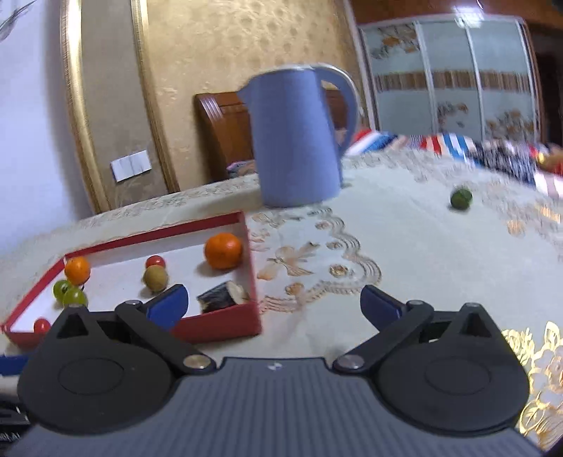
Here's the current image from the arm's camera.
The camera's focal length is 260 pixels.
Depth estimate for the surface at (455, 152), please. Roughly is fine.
5 ft
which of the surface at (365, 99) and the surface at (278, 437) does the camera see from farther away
the surface at (365, 99)
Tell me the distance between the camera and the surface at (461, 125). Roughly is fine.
8 ft
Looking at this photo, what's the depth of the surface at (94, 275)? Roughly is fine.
1 ft
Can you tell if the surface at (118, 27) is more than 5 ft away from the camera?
no
